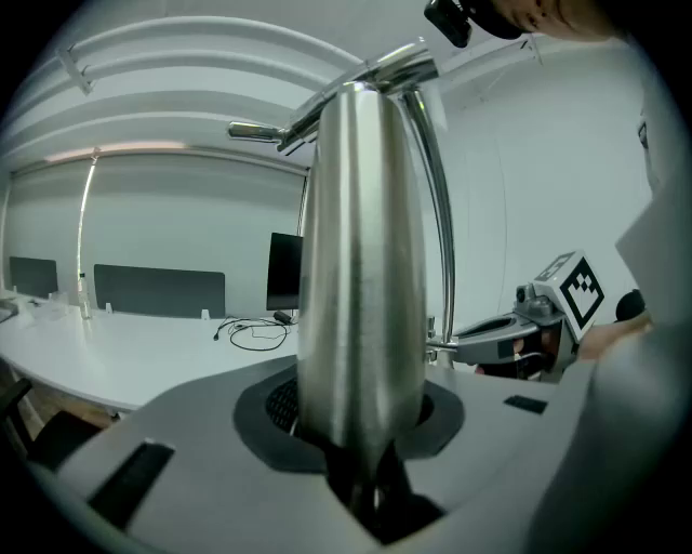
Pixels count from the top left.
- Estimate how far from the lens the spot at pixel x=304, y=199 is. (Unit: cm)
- About 114.1 centimeters.
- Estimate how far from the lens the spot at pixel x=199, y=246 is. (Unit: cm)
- About 79.9 centimeters.
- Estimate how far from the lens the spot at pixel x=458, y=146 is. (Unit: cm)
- About 106.7 centimeters.
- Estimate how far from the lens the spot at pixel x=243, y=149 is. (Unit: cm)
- About 81.7 centimeters.
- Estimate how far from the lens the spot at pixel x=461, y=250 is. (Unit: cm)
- About 115.5 centimeters.
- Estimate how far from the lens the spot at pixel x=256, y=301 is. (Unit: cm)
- About 102.3 centimeters.
